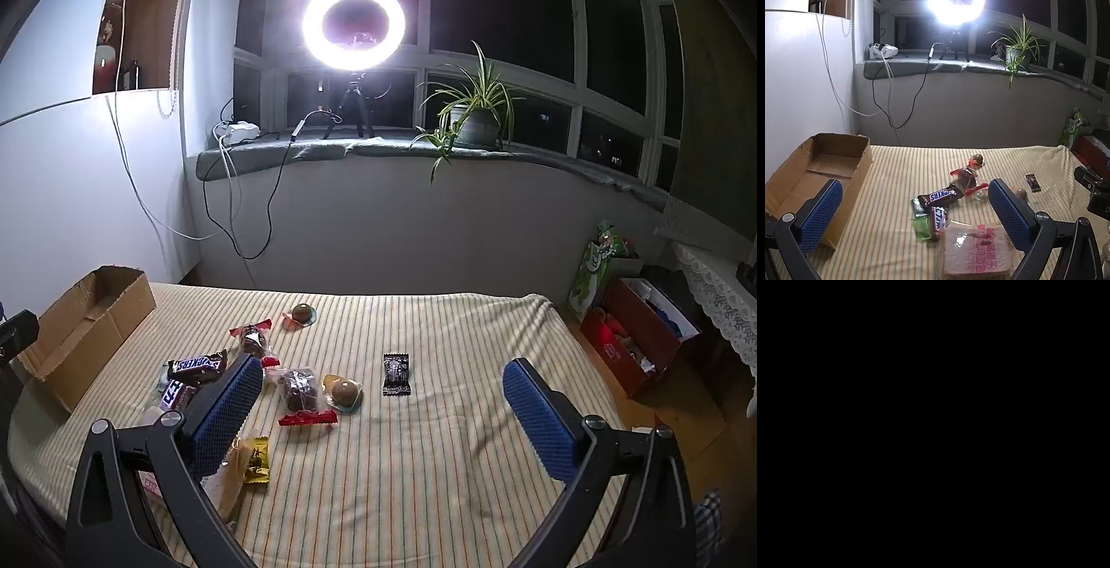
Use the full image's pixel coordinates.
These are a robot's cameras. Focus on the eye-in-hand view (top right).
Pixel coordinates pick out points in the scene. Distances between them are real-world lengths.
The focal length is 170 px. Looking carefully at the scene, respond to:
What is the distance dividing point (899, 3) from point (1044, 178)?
1.482 metres

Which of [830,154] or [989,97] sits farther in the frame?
[989,97]

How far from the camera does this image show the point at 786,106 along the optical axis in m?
0.271

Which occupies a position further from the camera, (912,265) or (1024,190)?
(1024,190)

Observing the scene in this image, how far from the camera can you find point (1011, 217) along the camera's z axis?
78 mm

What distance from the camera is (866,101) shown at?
0.715 meters

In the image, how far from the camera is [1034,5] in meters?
1.089

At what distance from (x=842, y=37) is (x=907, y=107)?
0.410m

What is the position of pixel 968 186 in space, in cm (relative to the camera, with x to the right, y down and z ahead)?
(6.4, 9.5, 34.2)

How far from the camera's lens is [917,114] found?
768mm

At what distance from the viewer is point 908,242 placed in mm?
239

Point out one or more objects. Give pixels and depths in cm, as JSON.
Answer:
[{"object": "open cardboard box", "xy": [815, 182], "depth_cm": 30.6}, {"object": "potted plant", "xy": [1017, 51], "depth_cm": 65.8}, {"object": "bagged bread", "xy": [977, 251], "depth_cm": 20.1}, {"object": "green packet", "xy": [923, 228], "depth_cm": 26.2}]

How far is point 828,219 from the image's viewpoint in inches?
2.97

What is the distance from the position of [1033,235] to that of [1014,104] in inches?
32.07

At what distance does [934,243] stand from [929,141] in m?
0.621

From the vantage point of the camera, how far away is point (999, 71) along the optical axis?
2.271ft

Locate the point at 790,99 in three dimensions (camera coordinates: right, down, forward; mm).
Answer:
(-336, -90, 285)
